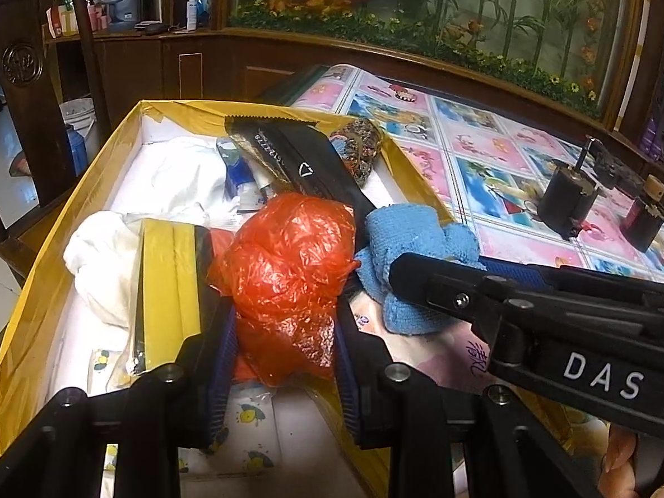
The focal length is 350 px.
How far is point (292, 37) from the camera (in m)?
1.238
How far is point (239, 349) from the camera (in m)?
0.110
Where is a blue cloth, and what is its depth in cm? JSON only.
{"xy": [398, 229], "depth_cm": 14.7}
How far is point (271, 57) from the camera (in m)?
1.329
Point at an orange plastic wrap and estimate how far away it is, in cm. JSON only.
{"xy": [286, 267], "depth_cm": 11.2}
